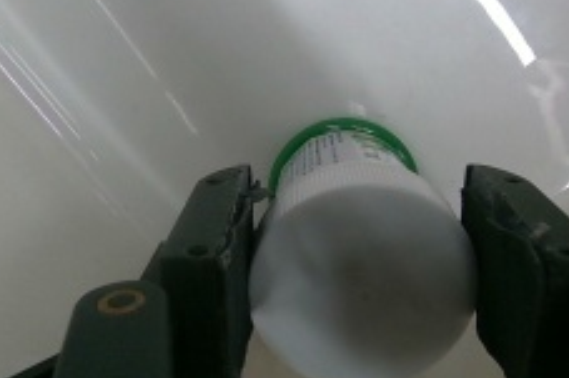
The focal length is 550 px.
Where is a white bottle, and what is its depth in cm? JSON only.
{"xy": [354, 261], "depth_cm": 8.3}
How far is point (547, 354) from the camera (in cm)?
7.4
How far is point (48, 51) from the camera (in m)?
0.133
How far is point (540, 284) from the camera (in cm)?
7.2
